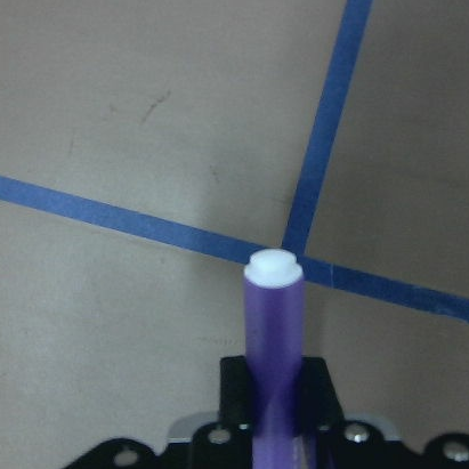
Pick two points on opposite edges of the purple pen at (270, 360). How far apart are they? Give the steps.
Actual span ~ 1.4 cm
Edge pixels: (248, 360), (300, 360)
Span in the image = 300 - 248 = 52 px
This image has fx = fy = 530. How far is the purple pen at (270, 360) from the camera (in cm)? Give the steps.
Depth = focal length * actual span / span in the image = 530 * 1.4 / 52 = 14.3 cm
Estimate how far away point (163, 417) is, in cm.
23.5
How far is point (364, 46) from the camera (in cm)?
21.2
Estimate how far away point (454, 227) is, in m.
0.219
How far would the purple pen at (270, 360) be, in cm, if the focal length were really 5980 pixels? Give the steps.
Depth = focal length * actual span / span in the image = 5980 * 1.4 / 52 = 161.0 cm
